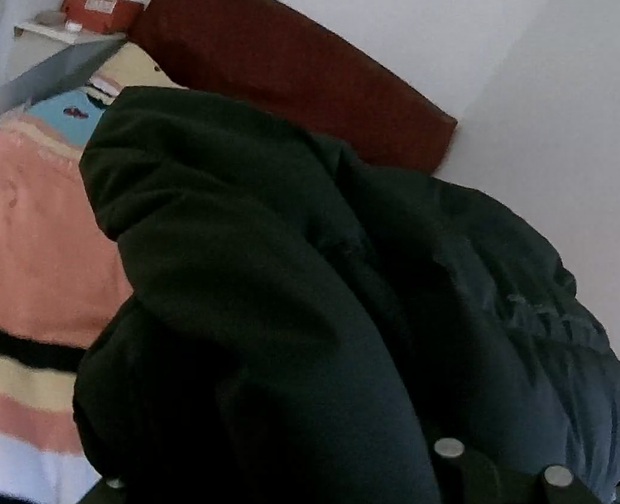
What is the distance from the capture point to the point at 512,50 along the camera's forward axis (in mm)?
1529

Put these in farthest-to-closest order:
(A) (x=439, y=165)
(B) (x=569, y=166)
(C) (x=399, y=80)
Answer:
(A) (x=439, y=165), (C) (x=399, y=80), (B) (x=569, y=166)

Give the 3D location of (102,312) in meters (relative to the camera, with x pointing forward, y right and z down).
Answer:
(0.384, -0.248, 0.066)

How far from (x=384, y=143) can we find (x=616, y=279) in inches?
43.87

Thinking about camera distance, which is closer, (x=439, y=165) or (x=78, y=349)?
(x=78, y=349)

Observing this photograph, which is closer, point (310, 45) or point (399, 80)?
point (310, 45)

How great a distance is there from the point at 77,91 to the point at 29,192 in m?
0.62

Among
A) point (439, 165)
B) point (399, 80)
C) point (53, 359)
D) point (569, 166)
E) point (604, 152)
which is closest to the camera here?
point (53, 359)

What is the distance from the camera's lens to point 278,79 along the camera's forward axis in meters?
1.33

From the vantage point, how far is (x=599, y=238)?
935mm

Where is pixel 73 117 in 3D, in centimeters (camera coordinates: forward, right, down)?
(76.9, -61.7, -35.9)

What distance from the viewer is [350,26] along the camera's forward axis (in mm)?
1365

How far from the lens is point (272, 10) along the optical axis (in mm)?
1205

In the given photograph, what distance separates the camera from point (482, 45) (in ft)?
4.93

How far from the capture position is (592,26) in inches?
42.85

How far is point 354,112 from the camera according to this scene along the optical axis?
1.49 meters

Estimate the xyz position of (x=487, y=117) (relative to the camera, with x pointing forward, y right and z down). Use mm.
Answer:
(1553, 844, -673)

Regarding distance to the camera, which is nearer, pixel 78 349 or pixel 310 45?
pixel 78 349

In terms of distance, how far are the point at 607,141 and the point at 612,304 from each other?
2.017 feet

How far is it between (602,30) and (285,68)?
1459 mm

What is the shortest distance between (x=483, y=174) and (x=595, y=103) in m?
0.62

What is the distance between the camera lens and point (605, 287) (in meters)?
0.87

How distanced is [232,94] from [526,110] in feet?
4.12
